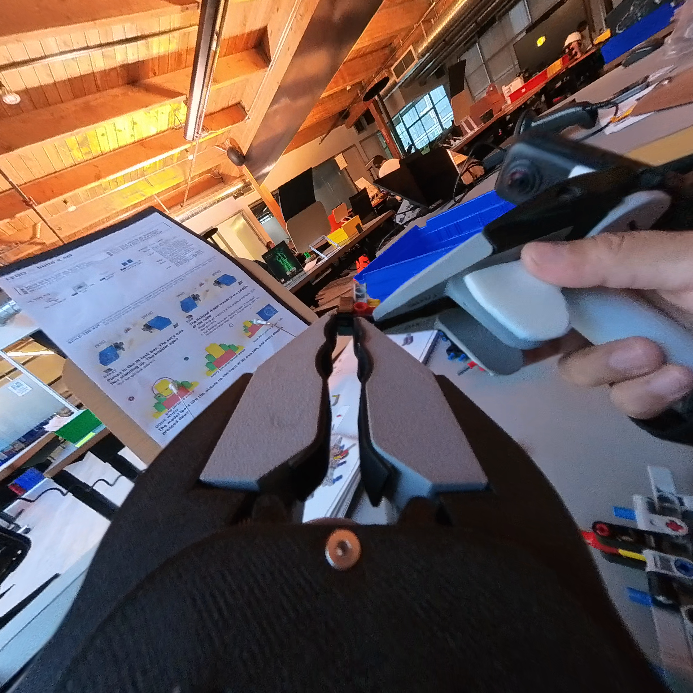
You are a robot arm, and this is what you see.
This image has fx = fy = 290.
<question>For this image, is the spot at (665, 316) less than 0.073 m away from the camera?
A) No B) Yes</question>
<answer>A) No</answer>
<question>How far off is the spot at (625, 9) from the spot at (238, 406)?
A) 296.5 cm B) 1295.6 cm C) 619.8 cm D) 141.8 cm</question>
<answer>A) 296.5 cm</answer>
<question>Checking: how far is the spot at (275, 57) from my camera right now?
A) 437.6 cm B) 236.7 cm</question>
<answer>A) 437.6 cm</answer>
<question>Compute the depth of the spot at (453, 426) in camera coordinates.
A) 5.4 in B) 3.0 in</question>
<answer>B) 3.0 in</answer>
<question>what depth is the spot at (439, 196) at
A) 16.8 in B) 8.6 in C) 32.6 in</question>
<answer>C) 32.6 in</answer>
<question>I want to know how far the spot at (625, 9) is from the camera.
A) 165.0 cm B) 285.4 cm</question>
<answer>A) 165.0 cm</answer>
